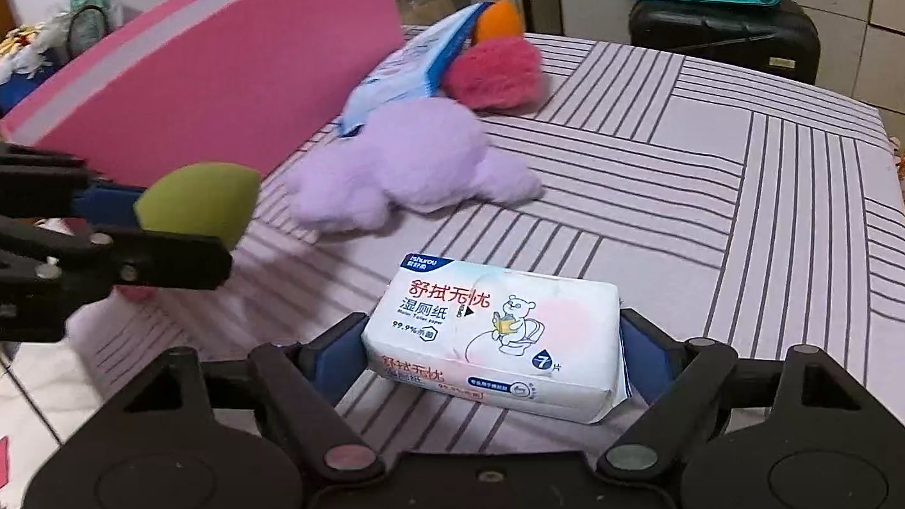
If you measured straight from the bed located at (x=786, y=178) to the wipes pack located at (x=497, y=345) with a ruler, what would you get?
18.2 centimeters.
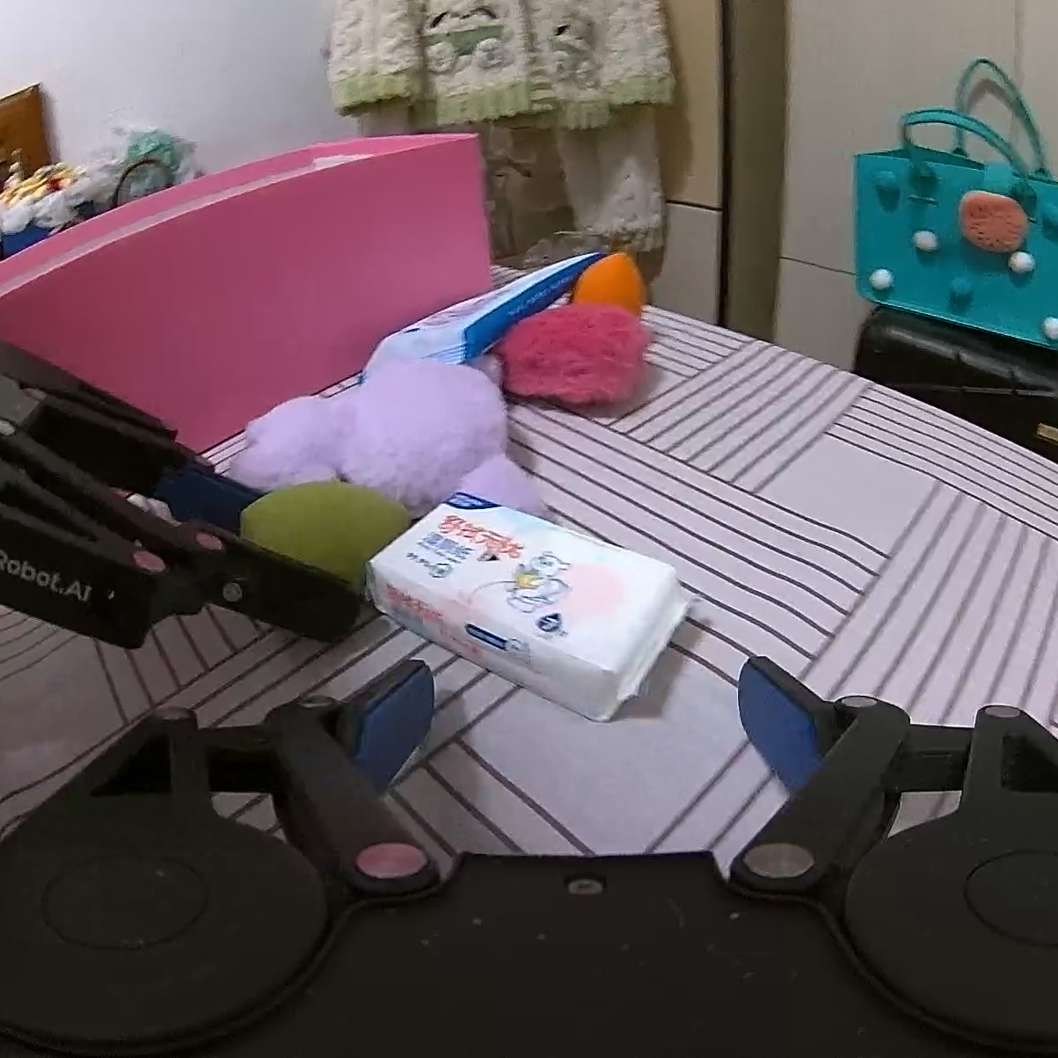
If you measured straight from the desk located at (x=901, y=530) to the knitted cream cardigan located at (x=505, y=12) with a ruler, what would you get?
97.0 centimeters.
